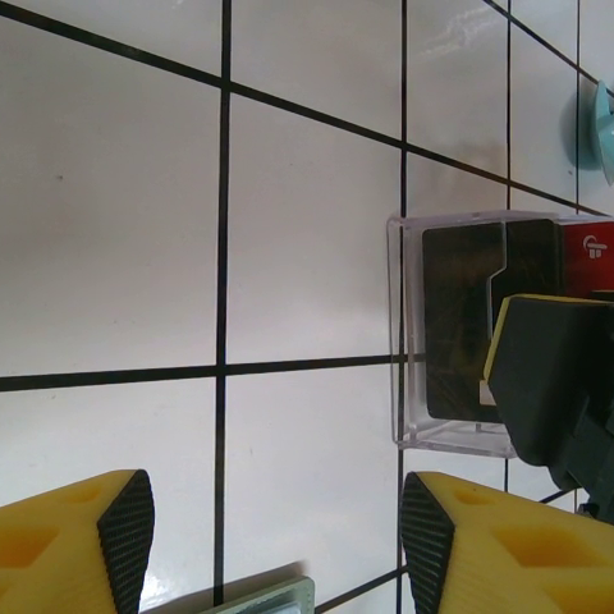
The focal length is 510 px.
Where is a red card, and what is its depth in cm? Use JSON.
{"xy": [592, 246], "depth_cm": 21.4}
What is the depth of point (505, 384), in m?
0.18
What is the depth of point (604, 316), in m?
0.15
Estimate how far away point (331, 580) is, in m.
0.21
